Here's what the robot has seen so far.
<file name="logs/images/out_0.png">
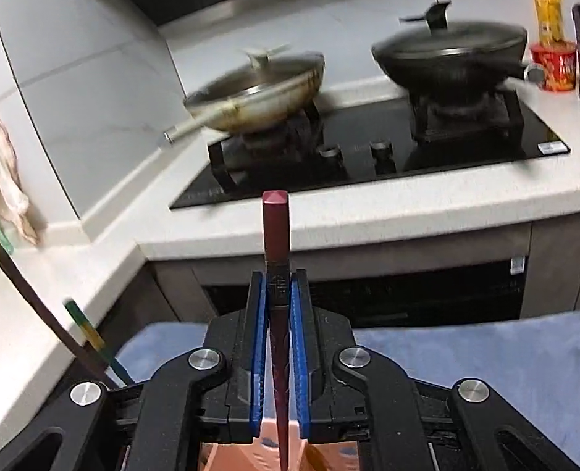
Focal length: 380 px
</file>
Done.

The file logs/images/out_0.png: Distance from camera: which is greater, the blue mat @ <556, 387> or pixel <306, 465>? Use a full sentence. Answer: Between the blue mat @ <556, 387> and pixel <306, 465>, the greater distance from the camera belongs to the blue mat @ <556, 387>.
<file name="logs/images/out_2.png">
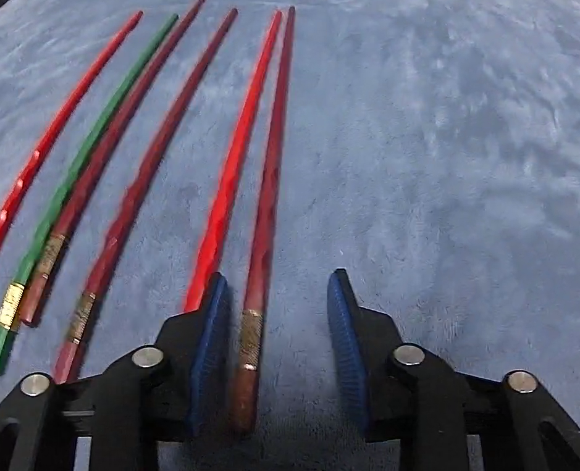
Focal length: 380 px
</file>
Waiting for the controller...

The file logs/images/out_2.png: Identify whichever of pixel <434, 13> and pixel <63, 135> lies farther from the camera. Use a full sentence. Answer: Depth comparison of pixel <434, 13> and pixel <63, 135>: the farther is pixel <434, 13>.
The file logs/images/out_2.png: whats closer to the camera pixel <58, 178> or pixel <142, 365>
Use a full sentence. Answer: From the camera's viewpoint, the closer of pixel <58, 178> and pixel <142, 365> is pixel <142, 365>.
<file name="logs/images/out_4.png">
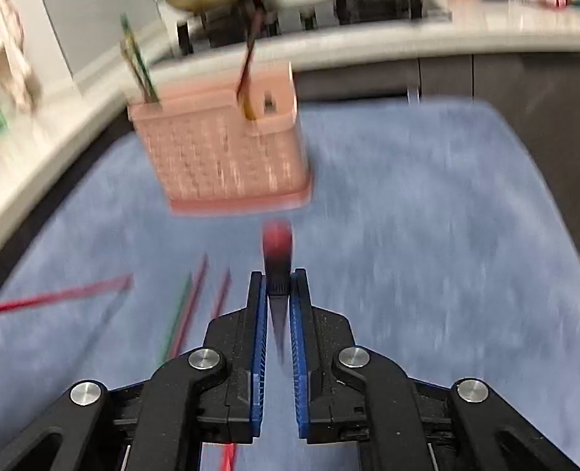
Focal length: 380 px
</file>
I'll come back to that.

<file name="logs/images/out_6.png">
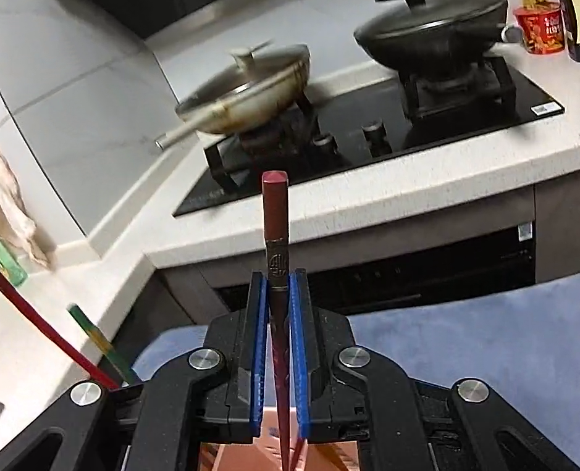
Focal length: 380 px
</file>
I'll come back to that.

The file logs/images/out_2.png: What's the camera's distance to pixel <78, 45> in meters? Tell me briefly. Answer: The distance from the camera to pixel <78, 45> is 0.220 m.
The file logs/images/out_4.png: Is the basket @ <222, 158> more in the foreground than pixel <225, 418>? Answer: no
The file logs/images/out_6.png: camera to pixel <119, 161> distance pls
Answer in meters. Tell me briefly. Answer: The z-distance from the camera to pixel <119, 161> is 0.855 m.
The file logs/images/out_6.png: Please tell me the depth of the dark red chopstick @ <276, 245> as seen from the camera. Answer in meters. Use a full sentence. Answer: Looking through the camera, the dark red chopstick @ <276, 245> is about 0.113 m away.
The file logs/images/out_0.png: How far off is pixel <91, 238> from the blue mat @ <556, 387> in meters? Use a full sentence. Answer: The 3D distance between the blue mat @ <556, 387> and pixel <91, 238> comes to 0.816 m.
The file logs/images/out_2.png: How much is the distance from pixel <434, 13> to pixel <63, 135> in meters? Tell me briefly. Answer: The distance separating pixel <434, 13> and pixel <63, 135> is roughly 0.251 m.
